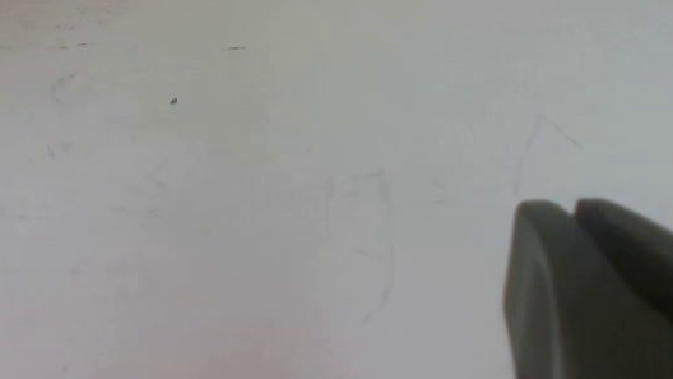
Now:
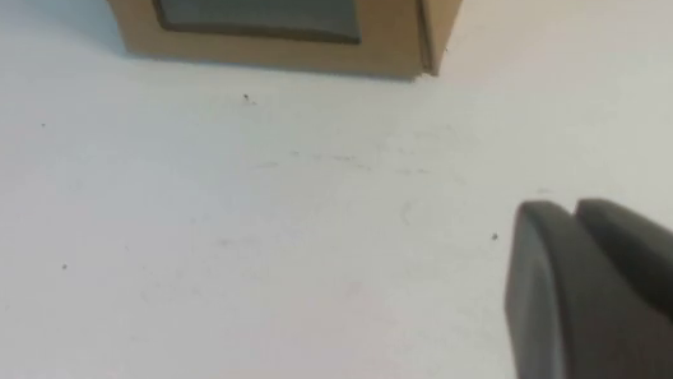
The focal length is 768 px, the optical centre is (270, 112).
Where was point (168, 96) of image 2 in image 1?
out of view
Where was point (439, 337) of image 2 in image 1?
[89, 218]
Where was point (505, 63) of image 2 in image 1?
out of view
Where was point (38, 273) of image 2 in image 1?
out of view
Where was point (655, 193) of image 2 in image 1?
[361, 38]
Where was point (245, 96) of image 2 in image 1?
out of view
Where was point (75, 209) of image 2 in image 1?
out of view
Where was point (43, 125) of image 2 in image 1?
out of view
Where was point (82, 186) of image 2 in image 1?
out of view
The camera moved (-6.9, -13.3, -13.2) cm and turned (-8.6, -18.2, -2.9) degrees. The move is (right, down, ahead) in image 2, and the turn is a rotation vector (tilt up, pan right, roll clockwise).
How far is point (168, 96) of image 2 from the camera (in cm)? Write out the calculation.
Same point in image 1: out of view, so can't triangulate
Depth by eye ~ 63.2 cm
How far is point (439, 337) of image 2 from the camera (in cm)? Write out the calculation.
Same point in image 1: (89, 218)
Lens distortion: small
Corrected for the turn = (89, 218) rotated by (8.6, 18.2, 2.9) degrees = (335, 97)
Disparity in y = 97 - 337 = -240 px
Pixels from centre = 97 - 112 = -15 px
Depth = (focal length * move down - pixels from centre * move ahead) / disparity = (768 * (-13.3) - (-15) * (-13.2)) / (-240) = (-10214.4 - 198) / (-240) = -10412.4 / (-240) = 43.4 cm
